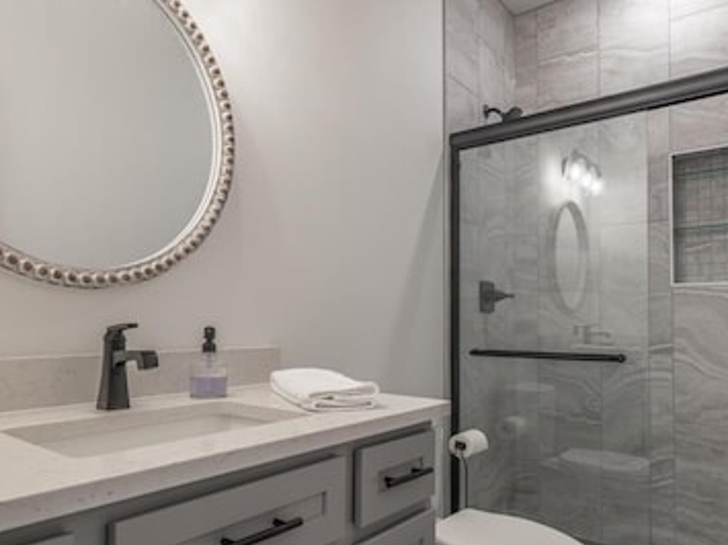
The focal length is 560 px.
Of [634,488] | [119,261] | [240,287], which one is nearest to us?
[119,261]

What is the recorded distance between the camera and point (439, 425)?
7.36 feet

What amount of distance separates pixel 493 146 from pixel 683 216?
993 millimetres

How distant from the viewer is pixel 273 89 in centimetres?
165

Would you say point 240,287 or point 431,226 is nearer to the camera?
point 240,287

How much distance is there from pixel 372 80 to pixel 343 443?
1423 millimetres

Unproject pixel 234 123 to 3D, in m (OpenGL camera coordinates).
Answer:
(-0.35, 0.40, -1.54)

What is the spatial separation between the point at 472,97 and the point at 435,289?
98 cm

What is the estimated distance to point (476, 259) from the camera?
2.40 meters

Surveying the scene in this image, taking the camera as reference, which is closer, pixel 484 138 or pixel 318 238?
pixel 318 238

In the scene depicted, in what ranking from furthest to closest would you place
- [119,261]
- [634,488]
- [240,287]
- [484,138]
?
[484,138], [634,488], [240,287], [119,261]

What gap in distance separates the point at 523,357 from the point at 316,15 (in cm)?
147

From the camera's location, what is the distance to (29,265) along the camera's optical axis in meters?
1.11

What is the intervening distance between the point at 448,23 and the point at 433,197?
787 mm

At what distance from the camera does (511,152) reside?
7.67 feet

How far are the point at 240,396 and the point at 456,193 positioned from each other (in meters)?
1.47

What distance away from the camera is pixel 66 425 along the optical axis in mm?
1017

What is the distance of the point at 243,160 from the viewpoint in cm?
155

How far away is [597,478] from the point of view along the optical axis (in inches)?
81.8

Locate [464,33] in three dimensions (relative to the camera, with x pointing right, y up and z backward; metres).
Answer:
(0.46, 1.09, -2.65)

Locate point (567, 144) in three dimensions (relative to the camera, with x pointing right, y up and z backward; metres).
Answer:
(0.77, 0.48, -2.20)

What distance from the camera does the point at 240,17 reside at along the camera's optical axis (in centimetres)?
157

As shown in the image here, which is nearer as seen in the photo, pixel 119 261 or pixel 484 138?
pixel 119 261
